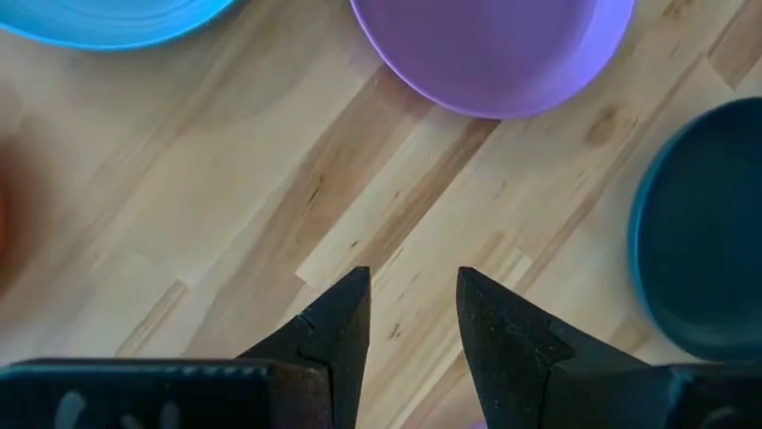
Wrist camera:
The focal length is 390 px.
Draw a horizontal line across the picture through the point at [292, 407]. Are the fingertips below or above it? above
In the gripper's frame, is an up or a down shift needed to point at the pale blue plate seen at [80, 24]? up
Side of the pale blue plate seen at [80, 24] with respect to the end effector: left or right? left
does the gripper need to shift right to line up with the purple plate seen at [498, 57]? yes
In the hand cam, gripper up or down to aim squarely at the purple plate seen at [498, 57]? up
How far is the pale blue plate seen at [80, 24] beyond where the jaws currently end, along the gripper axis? 132 mm
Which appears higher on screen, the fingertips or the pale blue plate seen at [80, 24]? the pale blue plate seen at [80, 24]
